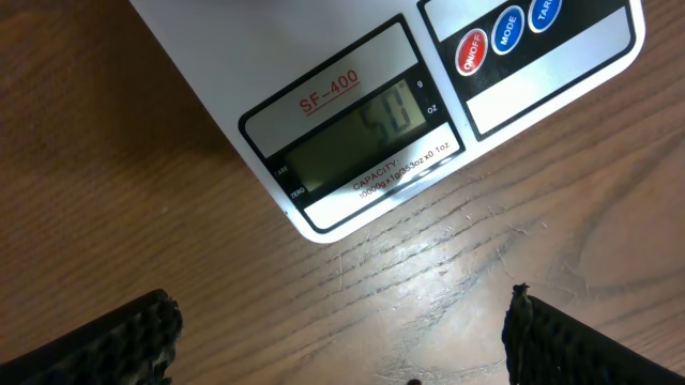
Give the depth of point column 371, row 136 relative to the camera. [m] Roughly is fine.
Depth: 0.13 m.
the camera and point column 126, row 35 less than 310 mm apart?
yes
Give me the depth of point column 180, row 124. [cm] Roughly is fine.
The depth is 14 cm.
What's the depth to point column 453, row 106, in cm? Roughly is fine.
Close to 13 cm.
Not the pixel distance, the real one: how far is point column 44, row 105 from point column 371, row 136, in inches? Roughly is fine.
I get 5 in.
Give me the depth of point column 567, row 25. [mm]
124 mm from the camera.
